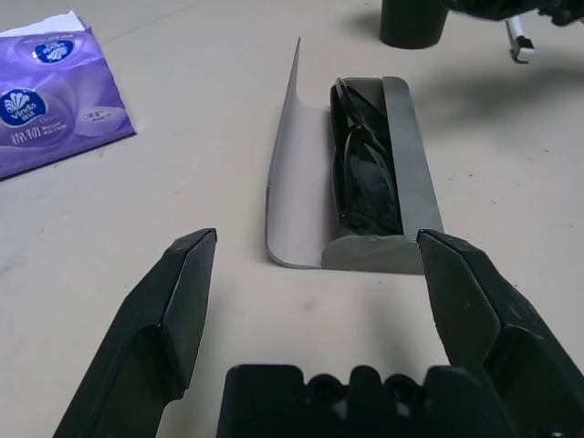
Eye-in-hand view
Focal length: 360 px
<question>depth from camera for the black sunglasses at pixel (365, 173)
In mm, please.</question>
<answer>175 millimetres</answer>
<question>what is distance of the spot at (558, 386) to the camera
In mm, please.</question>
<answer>65 millimetres</answer>
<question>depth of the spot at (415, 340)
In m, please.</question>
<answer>0.148 metres</answer>
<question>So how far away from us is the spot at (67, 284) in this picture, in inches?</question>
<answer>7.0 inches</answer>
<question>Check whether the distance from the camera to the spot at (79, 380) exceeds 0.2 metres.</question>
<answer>no</answer>
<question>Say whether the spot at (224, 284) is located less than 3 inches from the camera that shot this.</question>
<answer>no</answer>
